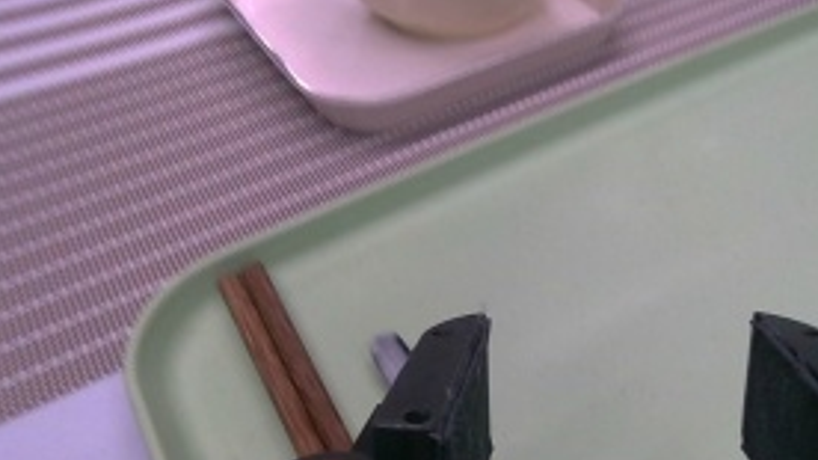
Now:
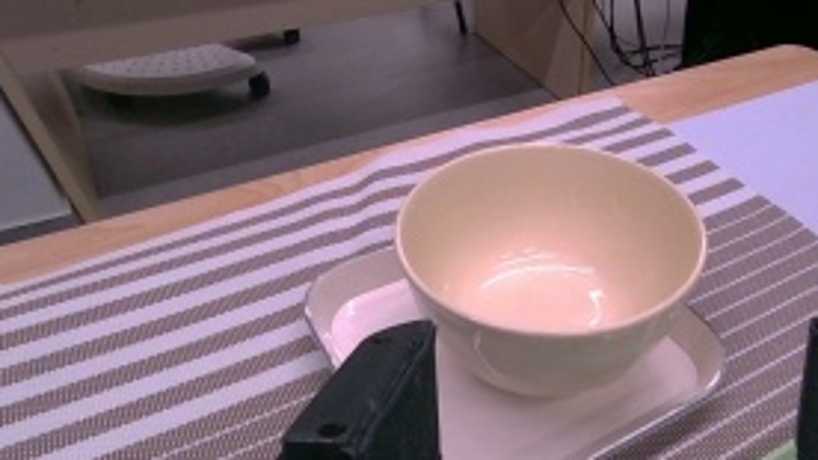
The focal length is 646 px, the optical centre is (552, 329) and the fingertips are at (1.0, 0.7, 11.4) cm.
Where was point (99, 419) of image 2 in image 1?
out of view
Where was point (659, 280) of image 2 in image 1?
out of view
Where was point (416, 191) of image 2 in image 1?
out of view
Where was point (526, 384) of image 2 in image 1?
[429, 18]
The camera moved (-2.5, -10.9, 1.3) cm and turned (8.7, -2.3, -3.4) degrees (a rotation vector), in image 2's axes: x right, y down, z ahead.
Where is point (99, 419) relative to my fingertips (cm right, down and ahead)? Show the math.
In image 1: out of view, so can't triangulate
Depth by eye ≈ 25.9 cm
Right of the camera ≈ -18.4 cm
Down from the camera ≈ 3.7 cm
Offset = (right, down, depth) - fingertips = (-18.4, 3.7, 25.9) - (1.0, 0.7, 11.4) = (-19.4, 3.0, 14.5) cm
Between the fingers? no
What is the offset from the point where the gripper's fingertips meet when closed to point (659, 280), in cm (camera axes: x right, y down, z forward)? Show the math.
In image 1: out of view, so can't triangulate
Depth by eye ≈ 27.9 cm
Right of the camera = (x - centre x) × depth / focal length = (659 - 552) × 27.9 / 646 = 4.6 cm
Down from the camera = (y - centre y) × depth / focal length = (280 - 329) × 27.9 / 646 = -2.1 cm
Offset = (right, down, depth) - fingertips = (4.6, -2.1, 27.9) - (1.0, 0.7, 11.4) = (3.6, -2.8, 16.5) cm
Between the fingers? no
